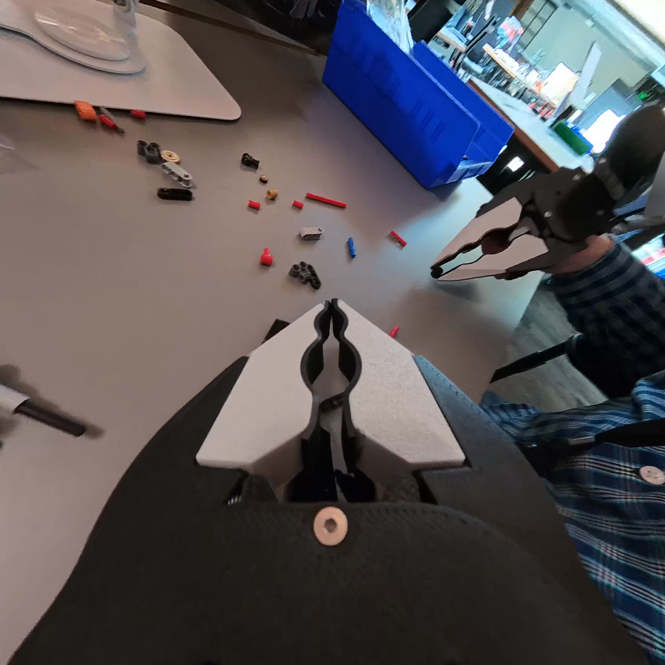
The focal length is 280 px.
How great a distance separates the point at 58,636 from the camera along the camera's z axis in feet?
0.134

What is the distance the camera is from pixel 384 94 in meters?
0.418

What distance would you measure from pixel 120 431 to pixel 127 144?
218 mm

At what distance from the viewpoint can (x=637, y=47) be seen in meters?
3.915

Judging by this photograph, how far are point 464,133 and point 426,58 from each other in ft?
0.938

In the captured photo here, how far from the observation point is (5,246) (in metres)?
0.145

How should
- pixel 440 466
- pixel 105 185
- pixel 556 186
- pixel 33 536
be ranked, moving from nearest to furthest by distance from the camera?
pixel 440 466
pixel 33 536
pixel 105 185
pixel 556 186

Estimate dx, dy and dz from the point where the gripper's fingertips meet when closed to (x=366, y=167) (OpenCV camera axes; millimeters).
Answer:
(48, -216, 239)

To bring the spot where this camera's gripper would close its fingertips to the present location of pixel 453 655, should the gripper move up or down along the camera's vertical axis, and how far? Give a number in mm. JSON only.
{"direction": "down", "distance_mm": 58}

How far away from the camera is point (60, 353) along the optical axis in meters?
0.134

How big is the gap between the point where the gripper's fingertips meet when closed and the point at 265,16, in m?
0.617

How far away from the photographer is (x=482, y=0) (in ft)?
10.364

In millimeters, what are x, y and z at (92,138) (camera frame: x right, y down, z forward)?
(-175, -142, 203)

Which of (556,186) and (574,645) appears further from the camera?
(556,186)

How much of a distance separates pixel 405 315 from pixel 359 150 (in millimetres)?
284

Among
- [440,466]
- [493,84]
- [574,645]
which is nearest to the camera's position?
[574,645]

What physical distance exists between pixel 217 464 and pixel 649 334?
46.9 cm

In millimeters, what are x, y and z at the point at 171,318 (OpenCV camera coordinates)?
(-96, -8, 166)

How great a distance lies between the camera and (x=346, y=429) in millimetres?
72

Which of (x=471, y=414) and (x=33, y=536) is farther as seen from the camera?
(x=33, y=536)

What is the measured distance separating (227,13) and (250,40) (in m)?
0.062

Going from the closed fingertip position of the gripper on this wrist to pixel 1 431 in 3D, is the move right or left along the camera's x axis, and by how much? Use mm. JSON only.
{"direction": "left", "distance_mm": 134}

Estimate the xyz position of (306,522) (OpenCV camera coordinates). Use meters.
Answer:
(-0.005, 0.034, 0.050)

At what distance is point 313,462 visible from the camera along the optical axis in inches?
6.40

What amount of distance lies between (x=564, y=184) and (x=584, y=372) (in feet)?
0.925

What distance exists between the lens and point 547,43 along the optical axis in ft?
14.162

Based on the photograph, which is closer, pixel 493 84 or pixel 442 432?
pixel 442 432
